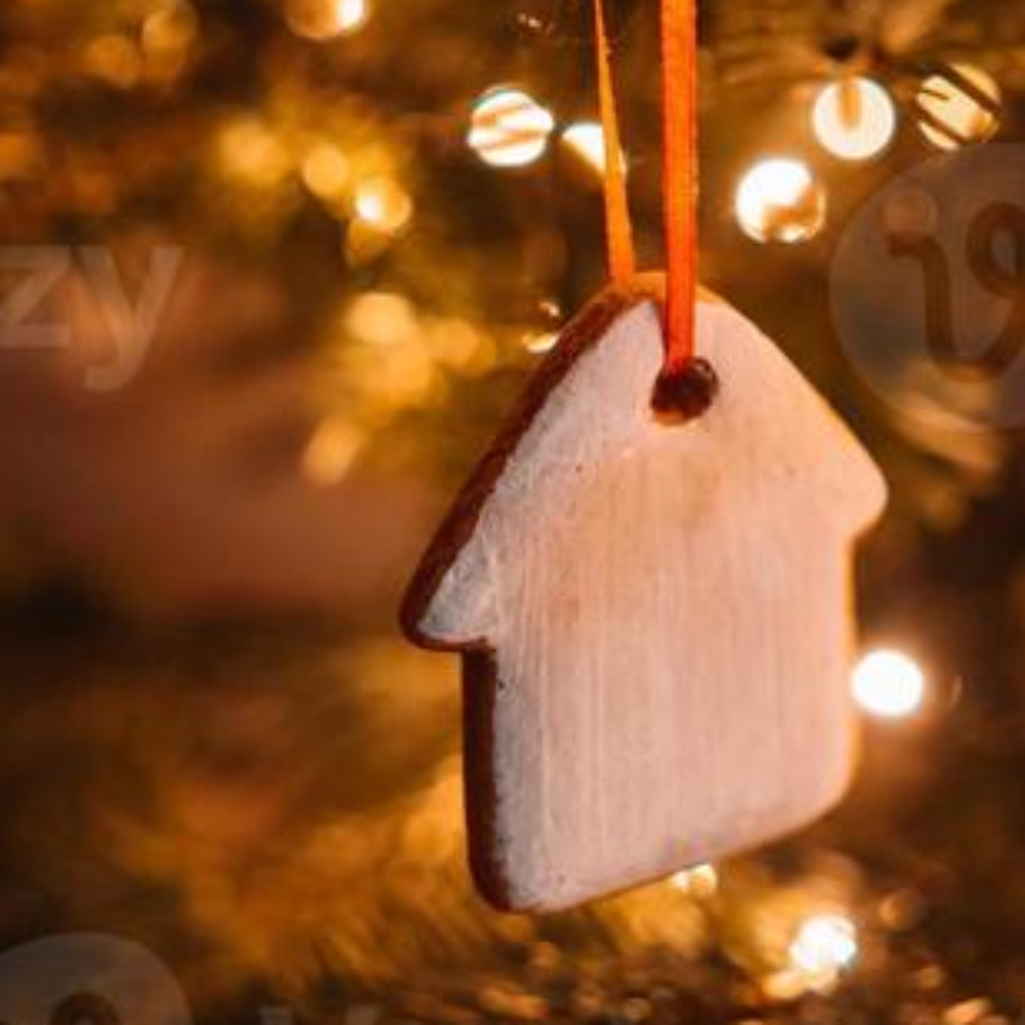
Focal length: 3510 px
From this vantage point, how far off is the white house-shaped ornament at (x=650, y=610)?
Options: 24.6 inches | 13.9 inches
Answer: 13.9 inches
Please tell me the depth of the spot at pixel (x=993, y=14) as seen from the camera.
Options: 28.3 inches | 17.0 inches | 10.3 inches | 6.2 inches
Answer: 17.0 inches
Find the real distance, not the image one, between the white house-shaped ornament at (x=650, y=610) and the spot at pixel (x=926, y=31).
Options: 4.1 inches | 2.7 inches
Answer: 4.1 inches
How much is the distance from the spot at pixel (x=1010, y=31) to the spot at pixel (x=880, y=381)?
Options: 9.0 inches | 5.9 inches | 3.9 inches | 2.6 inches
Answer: 3.9 inches
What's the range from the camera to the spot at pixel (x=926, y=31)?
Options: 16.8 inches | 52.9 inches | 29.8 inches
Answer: 16.8 inches
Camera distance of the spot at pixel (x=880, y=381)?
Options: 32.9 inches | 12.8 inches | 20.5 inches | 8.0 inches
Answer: 20.5 inches
